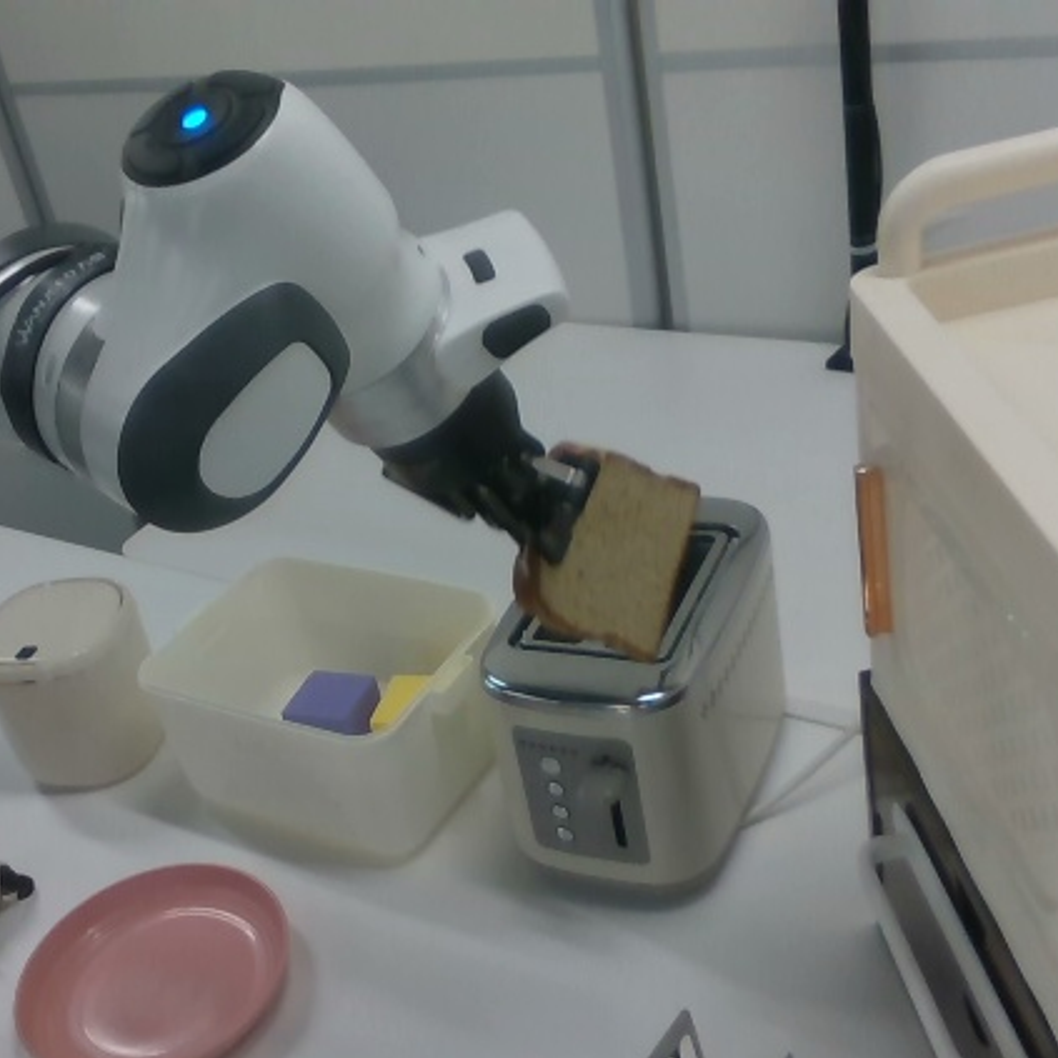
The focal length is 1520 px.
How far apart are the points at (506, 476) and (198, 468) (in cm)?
21.8
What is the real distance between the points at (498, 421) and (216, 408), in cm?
18.9
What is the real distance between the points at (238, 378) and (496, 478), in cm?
21.9
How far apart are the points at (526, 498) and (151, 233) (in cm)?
28.9
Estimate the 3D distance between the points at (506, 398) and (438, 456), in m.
0.046
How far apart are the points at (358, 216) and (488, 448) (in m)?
0.162
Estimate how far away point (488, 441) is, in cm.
73.5
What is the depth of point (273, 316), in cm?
59.9
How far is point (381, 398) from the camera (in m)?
0.678
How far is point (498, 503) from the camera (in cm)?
79.3
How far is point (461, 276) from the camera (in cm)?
68.7
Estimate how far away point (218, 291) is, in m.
0.591
